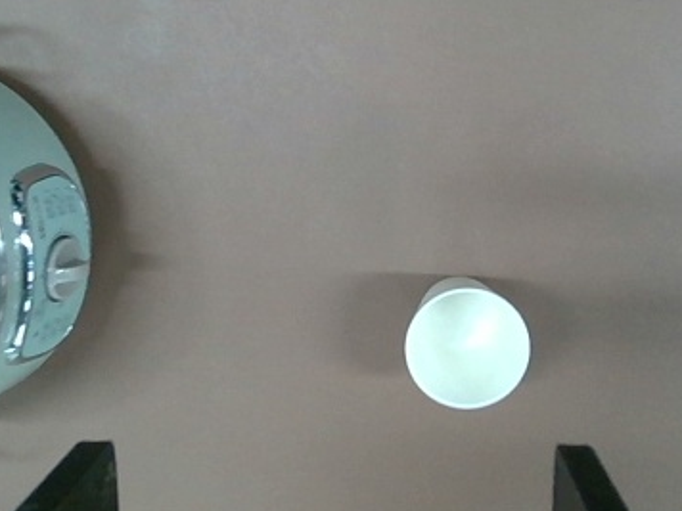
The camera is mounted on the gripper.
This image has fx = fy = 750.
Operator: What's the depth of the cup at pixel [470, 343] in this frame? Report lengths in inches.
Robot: 18.7 in.
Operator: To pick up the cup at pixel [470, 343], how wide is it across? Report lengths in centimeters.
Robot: 7.7 cm.
